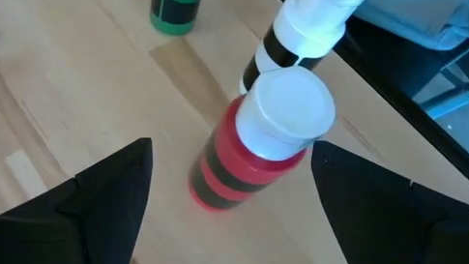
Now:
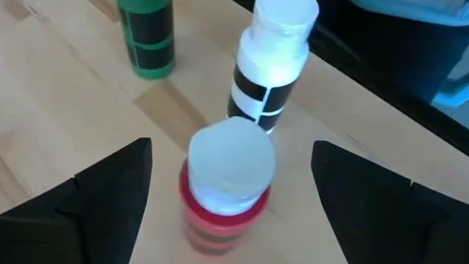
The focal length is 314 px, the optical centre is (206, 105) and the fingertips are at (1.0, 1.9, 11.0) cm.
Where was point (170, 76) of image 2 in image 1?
[187, 36]
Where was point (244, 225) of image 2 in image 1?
[276, 174]
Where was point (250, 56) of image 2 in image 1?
[292, 22]
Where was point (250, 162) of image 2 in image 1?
[311, 110]
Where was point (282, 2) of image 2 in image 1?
out of view
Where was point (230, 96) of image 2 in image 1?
[251, 63]
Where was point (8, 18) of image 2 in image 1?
out of view
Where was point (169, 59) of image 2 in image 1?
[192, 18]
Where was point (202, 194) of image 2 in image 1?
[247, 134]
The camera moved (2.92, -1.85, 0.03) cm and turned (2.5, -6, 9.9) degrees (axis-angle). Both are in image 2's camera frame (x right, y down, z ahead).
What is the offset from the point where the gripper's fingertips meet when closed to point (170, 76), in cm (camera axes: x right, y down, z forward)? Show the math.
In image 1: (187, 36)
Lens distortion: small
With the camera's turn undone = (187, 36) rotated by (-2.5, 6, -9.9) degrees = (209, 52)
Parallax in x = 209 - 170 = 39 px
Pixels from centre = 209 - 206 = 3 px
Depth = (focal length × move right - pixels from centre × move ahead) / parallax = (314 × 2.92 - 3 × 0.03) / 39 = (916.88 - 0.09) / 39 = 916.79 / 39 = 23.5 cm
Right of the camera = (x - centre x) × depth / focal length = (170 - 206) × 23.5 / 314 = -2.7 cm
Down from the camera = (y - centre y) × depth / focal length = (76 - 105) × 23.5 / 314 = -2.2 cm
From the fingertips = (right, down, depth) - fingertips = (-2.7, -2.2, 23.5) - (1.0, 1.9, 11.0) = (-3.7, -4.1, 12.5) cm
Is that point where the fingertips would close? no
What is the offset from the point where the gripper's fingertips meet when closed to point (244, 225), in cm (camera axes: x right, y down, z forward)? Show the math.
In image 1: (276, 174)
Lens distortion: small
With the camera's turn undone = (276, 174) rotated by (-2.5, 6, -9.9) degrees = (325, 174)
Parallax in x = 325 - 244 = 81 px
Pixels from centre = 325 - 206 = 119 px
Depth = (focal length × move right - pixels from centre × move ahead) / parallax = (314 × 2.92 - 119 × 0.03) / 81 = (916.88 - 3.57) / 81 = 913.31 / 81 = 11.3 cm
Right of the camera = (x - centre x) × depth / focal length = (244 - 206) × 11.3 / 314 = 1.4 cm
Down from the camera = (y - centre y) × depth / focal length = (225 - 105) × 11.3 / 314 = 4.3 cm
From the fingertips = (right, down, depth) - fingertips = (1.4, 4.3, 11.3) - (1.0, 1.9, 11.0) = (0.4, 2.4, 0.3) cm
Is that point where the fingertips would close? no
